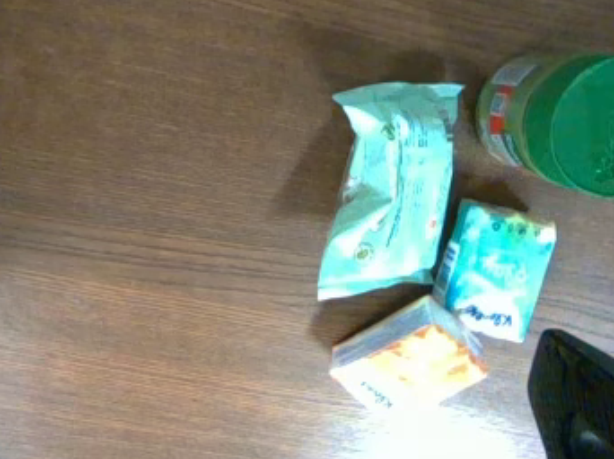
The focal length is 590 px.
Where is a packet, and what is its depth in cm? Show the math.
Position in the image: (379, 255)
Edge pixels: (380, 287), (398, 83)
Apparent span = √((398 − 380)² + (287 − 83)²) = 205 px
Physical span ≈ 11.2 cm
Distance from the camera = focal length × physical span / apparent span = 590 × 11.2 / 205 = 32.2 cm
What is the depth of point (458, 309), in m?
0.343
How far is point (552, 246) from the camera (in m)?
0.331
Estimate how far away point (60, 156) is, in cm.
34.1
